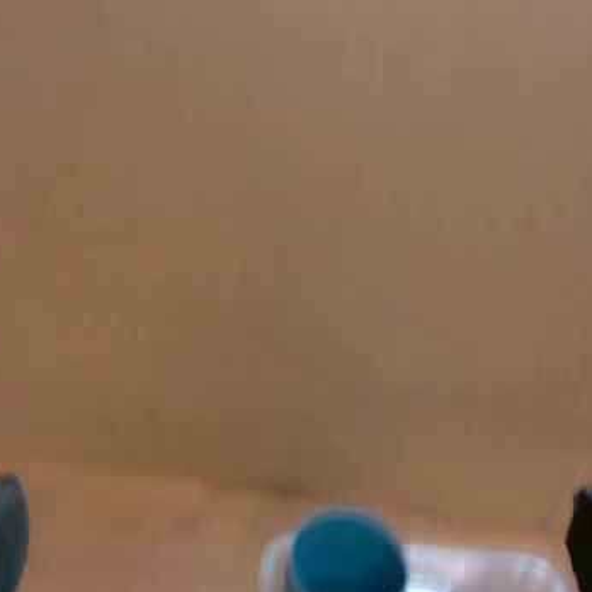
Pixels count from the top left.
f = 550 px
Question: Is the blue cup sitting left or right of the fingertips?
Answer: From what I can see, right.

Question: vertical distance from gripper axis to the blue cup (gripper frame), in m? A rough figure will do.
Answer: A correction of 0.33m down.

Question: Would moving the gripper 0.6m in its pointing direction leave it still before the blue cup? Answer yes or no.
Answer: no

